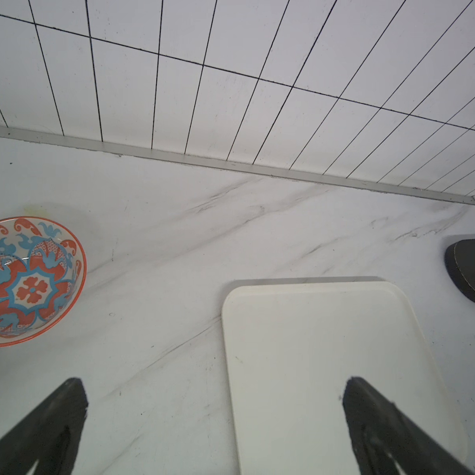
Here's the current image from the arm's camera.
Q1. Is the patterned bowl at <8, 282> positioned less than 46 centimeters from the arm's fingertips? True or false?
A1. True

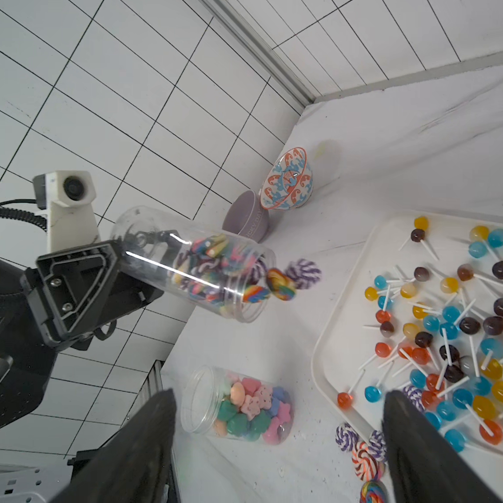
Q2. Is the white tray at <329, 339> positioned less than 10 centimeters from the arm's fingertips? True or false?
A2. False

